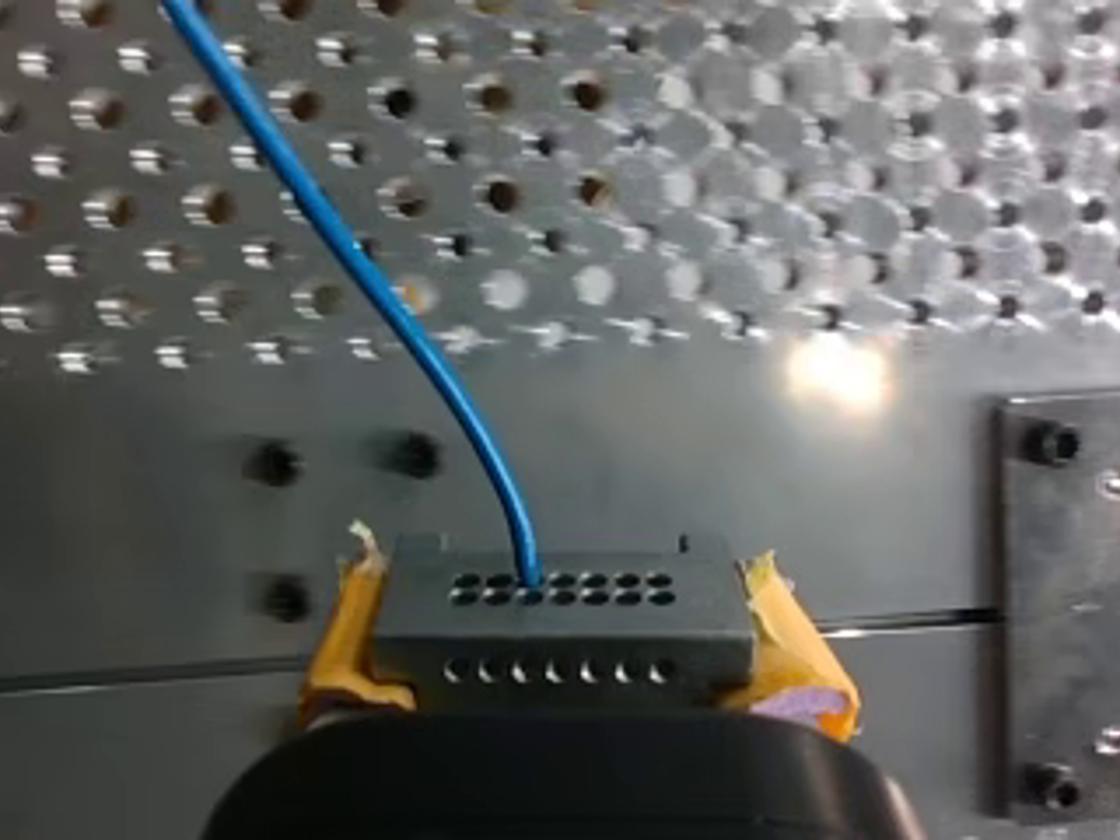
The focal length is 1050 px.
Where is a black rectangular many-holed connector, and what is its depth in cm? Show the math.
Position in the image: (624, 638)
Endpoints: (376, 623), (750, 623)
Size in the image = 750 - 376 = 374 px
Physical size ≈ 4.1 cm
Distance = focal length × physical size / size in the image = 1050 × 4.1 / 374 = 11.5 cm
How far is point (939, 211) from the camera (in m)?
0.230
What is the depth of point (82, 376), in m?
0.222
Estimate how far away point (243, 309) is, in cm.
22.3
